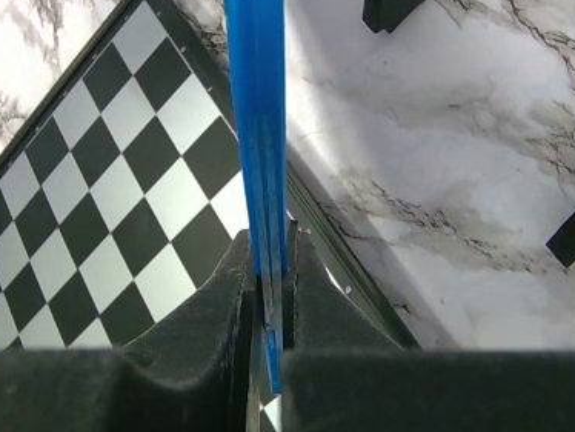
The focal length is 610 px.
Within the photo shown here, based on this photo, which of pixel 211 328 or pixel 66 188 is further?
pixel 66 188

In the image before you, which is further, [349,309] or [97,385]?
[349,309]

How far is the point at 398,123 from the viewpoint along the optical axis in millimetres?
306

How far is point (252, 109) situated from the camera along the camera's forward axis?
8.1 cm

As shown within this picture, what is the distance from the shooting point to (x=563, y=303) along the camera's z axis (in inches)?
10.25

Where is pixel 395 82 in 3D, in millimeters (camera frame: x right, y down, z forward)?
(56, -70, 308)

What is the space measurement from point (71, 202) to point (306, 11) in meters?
0.198

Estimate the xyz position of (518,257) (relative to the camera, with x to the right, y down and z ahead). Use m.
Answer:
(0.104, 0.018, 0.271)

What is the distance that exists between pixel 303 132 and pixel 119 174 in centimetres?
12.5

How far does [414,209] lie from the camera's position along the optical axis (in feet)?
0.980

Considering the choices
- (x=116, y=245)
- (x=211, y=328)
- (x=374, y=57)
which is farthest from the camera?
(x=116, y=245)

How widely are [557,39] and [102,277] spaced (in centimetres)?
28.9

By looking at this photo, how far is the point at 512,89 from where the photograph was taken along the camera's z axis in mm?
277

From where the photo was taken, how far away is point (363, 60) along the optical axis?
0.319 meters

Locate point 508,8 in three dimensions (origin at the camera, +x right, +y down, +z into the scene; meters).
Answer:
(0.106, -0.100, 0.279)

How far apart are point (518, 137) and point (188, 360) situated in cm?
23.8

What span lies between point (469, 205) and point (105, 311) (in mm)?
227

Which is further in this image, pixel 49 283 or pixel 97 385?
pixel 49 283

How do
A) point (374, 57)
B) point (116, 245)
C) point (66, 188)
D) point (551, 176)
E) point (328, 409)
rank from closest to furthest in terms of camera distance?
point (328, 409) → point (551, 176) → point (374, 57) → point (116, 245) → point (66, 188)

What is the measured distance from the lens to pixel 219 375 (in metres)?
0.068

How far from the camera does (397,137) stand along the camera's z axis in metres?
0.306

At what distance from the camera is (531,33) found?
0.896 ft

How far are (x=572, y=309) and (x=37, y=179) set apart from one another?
1.135ft
